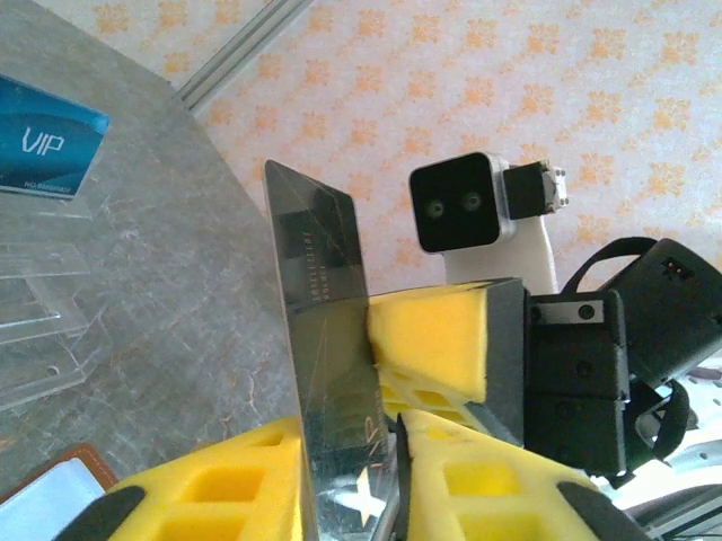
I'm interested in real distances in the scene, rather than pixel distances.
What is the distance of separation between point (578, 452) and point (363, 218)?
0.64m

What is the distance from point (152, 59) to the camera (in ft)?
2.39

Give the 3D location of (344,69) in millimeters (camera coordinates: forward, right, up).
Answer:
(771, -19, 353)

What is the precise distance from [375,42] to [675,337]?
0.71 m

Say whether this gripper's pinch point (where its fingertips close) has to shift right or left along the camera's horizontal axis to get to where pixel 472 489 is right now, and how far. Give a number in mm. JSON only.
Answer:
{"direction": "right", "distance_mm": 18}

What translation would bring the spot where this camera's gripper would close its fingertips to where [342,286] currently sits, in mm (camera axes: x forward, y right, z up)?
(18, -4, 31)

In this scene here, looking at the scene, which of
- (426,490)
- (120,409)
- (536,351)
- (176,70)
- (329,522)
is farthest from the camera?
(176,70)

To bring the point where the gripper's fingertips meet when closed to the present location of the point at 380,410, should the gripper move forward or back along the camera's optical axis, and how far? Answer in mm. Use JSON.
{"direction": "forward", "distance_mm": 29}

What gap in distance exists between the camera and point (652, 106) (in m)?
0.65

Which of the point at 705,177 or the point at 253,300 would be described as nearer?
the point at 253,300

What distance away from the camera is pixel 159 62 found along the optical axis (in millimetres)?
744

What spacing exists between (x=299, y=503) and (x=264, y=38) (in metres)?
0.87

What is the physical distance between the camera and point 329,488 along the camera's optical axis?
8.8 centimetres

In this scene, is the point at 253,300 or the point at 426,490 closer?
the point at 426,490

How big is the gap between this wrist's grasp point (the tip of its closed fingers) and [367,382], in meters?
0.02

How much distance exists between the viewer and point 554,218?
687 mm

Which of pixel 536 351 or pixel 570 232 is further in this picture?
pixel 570 232

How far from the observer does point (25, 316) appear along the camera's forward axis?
0.867ft

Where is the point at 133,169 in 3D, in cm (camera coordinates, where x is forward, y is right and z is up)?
(48.4, -24.3, 11.2)

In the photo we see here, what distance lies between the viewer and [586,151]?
675 millimetres

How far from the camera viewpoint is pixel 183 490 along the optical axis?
0.209ft

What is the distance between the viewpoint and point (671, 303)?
0.21 m

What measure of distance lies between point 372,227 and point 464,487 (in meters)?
0.69

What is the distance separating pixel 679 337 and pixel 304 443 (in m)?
0.20

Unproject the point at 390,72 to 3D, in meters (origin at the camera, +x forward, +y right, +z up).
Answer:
(0.750, 0.060, 0.338)

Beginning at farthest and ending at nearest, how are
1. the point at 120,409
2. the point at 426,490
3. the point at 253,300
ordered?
the point at 253,300 > the point at 120,409 > the point at 426,490

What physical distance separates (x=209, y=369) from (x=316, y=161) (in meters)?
0.49
